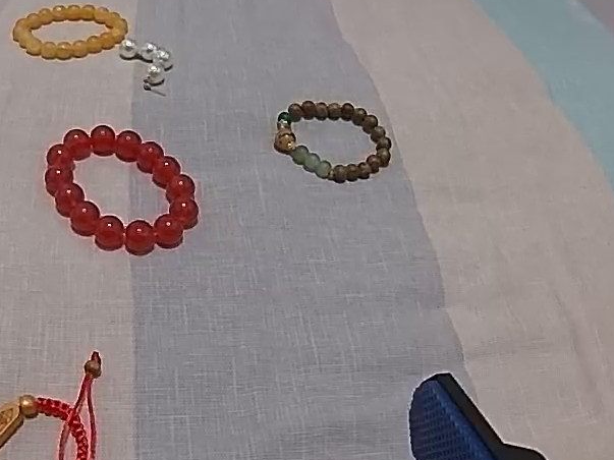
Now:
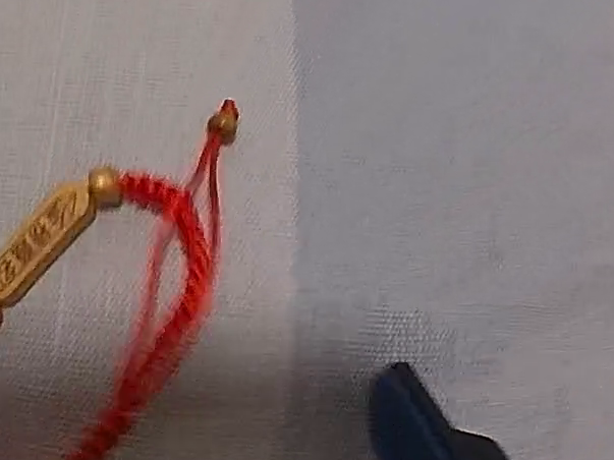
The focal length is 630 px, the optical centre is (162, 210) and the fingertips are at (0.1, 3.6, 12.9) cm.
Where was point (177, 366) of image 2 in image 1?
out of view
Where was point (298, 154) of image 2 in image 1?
[136, 381]
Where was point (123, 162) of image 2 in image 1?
[37, 392]
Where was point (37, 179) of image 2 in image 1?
out of view
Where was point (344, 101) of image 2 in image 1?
[163, 349]
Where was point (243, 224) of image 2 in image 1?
[106, 422]
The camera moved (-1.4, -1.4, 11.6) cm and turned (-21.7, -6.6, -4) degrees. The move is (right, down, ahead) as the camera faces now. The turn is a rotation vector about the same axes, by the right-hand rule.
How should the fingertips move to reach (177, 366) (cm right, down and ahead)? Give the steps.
Same point in image 1: out of view, so can't triangulate
Estimated depth ≈ 12.7 cm
Right of the camera = (x - centre x) × depth / focal length = (177 - 162) × 12.7 / 630 = 0.3 cm
Down from the camera = (y - centre y) × depth / focal length = (366 - 210) × 12.7 / 630 = 3.1 cm
From the fingertips = (right, down, depth) - fingertips = (0.3, 3.1, 12.7) - (0.1, 3.6, 12.9) = (0.2, -0.5, -0.2) cm
Would the fingertips close on that exact spot? yes
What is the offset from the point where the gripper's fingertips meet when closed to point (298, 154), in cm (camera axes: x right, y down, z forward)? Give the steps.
Same point in image 1: (136, 381)
Lens distortion: small
Without the rotation = (136, 381) rotated by (21.7, 6.6, 4) degrees = (206, 138)
Shift in x = 206 - 298 = -92 px
Pixels from centre = 206 - 162 = 44 px
Depth = (focal length × move right - pixels from centre × move ahead) / shift = (630 × (-1.4) - 44 × 11.6) / (-92) = (-882 - 510.4) / (-92) = -1392.4 / (-92) = 15.1 cm
Right of the camera = (x - centre x) × depth / focal length = (298 - 162) × 15.1 / 630 = 3.3 cm
Down from the camera = (y - centre y) × depth / focal length = (154 - 210) × 15.1 / 630 = -1.3 cm
From the fingertips = (right, down, depth) - fingertips = (3.3, -1.3, 15.1) - (0.1, 3.6, 12.9) = (3.2, -4.9, 2.2) cm
Would the fingertips close on that exact spot? no
